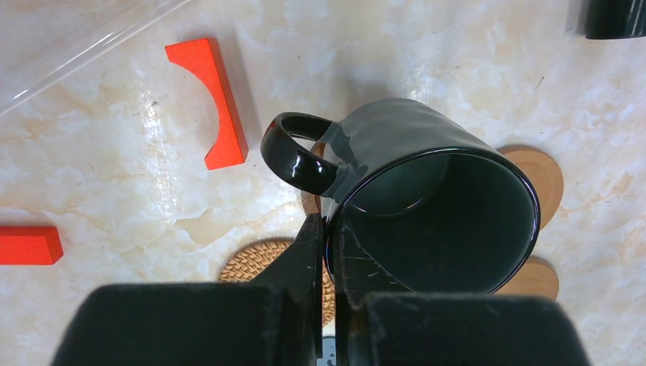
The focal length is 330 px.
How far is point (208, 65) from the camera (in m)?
0.184
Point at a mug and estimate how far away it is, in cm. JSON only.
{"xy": [426, 205], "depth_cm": 19.9}
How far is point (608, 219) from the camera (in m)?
0.292
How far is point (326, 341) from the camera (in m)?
0.087
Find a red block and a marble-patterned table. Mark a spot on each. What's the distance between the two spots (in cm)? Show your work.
Red block: at (29, 244), depth ≈ 22.8 cm
Marble-patterned table: at (115, 175), depth ≈ 22.9 cm
Difference across the image ≈ 7.7 cm
Depth difference = 22.9 − 22.8 = 0.1 cm
Straight-line distance = √(difference across the image² + depth difference²) = √(7.7² + 0.1²) = 7.7 cm
